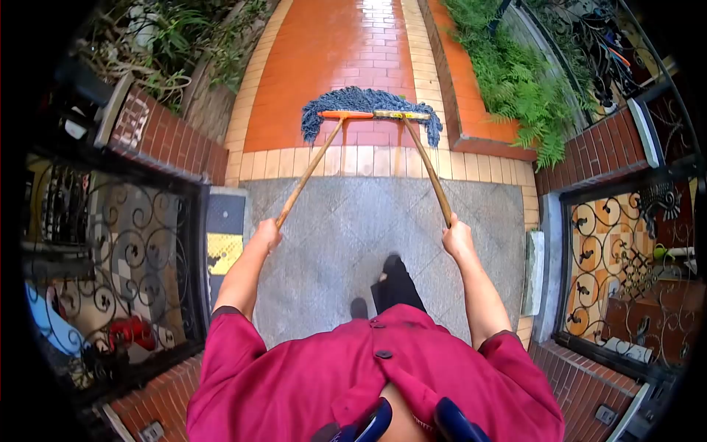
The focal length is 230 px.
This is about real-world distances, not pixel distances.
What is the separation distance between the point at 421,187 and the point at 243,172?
1.17m

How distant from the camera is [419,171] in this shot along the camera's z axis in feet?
4.43

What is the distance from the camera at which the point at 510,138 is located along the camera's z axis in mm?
1160

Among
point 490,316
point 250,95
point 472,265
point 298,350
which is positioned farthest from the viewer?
point 250,95

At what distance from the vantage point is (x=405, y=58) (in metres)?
1.44

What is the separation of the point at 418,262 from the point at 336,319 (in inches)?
23.53

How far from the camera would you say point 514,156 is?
51.22 inches

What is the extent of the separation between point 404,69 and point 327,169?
39.32 inches

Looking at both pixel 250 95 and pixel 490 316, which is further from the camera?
pixel 250 95

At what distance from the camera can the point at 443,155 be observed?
4.411ft

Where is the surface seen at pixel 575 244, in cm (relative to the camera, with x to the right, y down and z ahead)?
(161.7, 14.6, 118.3)

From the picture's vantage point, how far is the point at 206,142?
3.564ft

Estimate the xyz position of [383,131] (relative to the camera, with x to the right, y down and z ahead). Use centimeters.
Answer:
(10.9, -59.7, 136.3)

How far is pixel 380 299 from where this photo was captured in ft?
2.80

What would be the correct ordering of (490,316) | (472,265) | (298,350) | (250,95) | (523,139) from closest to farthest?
(298,350) < (490,316) < (472,265) < (523,139) < (250,95)

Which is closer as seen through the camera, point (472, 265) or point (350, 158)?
point (472, 265)

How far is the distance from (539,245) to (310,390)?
5.332ft

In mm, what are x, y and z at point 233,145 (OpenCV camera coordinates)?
(-952, -577, 1361)

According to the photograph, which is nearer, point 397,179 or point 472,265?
point 472,265

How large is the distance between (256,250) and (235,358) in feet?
0.89

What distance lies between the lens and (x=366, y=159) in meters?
1.34

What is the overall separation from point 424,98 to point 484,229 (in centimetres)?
98.2

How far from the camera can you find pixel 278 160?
1.35m
